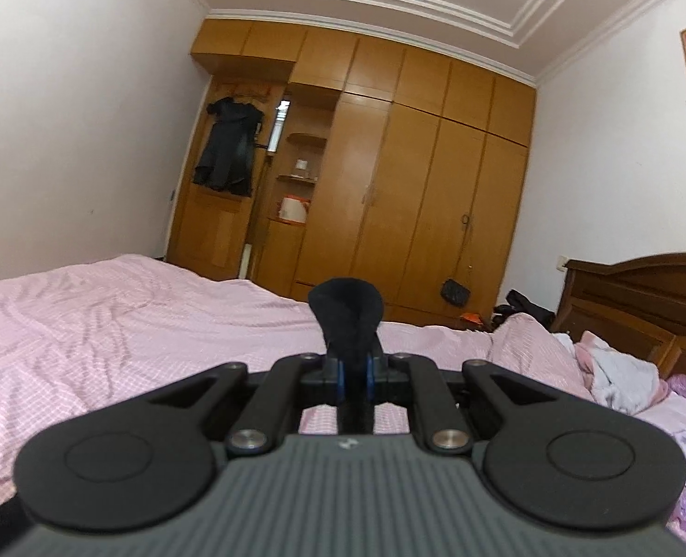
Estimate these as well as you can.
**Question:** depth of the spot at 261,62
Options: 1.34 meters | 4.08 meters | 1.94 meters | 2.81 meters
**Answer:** 2.81 meters

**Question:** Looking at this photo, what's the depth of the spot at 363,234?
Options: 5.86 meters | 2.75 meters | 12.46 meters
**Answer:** 2.75 meters

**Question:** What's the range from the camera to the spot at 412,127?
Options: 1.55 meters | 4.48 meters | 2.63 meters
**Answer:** 2.63 meters

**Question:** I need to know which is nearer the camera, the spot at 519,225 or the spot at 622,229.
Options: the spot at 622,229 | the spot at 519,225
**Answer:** the spot at 622,229

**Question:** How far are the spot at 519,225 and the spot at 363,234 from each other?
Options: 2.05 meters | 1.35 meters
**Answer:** 1.35 meters

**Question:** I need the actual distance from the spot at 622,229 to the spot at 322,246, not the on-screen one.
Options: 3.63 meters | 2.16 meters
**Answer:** 2.16 meters

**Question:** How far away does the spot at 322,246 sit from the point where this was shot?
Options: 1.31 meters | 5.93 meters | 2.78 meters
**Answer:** 2.78 meters

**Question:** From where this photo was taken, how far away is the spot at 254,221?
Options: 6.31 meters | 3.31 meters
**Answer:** 3.31 meters

